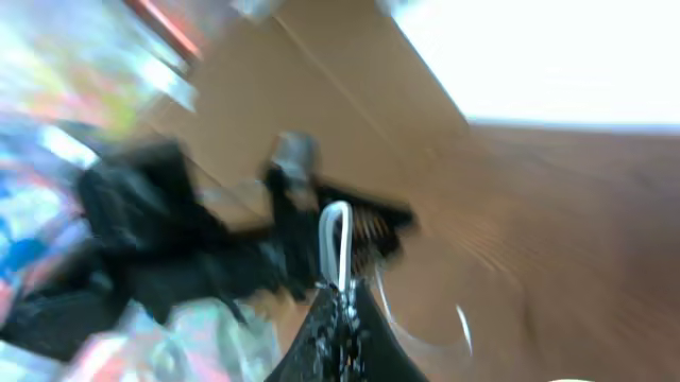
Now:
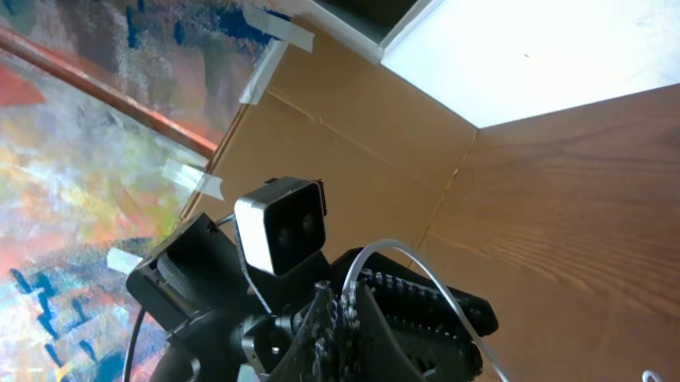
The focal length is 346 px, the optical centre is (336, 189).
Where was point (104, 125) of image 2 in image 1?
out of view
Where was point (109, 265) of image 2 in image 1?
[47, 144]
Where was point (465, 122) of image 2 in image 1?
[456, 108]
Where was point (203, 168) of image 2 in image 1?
[178, 70]
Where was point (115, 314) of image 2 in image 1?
[44, 198]
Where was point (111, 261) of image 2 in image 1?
[49, 140]
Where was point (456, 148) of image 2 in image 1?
[438, 129]
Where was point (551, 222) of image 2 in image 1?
[508, 221]
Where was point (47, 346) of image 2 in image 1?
out of view
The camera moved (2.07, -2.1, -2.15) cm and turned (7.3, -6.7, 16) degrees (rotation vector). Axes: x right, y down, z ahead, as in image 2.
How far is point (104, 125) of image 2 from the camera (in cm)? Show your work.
Match in image 1: out of view, so can't triangulate
Depth by eye ≈ 81.5 cm
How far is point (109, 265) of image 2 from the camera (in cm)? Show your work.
Match in image 1: (47, 144)
Lens distortion: small
Corrected for the turn = (47, 144) rotated by (-7.3, 6.7, -16) degrees = (113, 259)
Disparity in y = 259 - 265 = -6 px, too small to triangulate
Depth by eye ≈ 82.4 cm
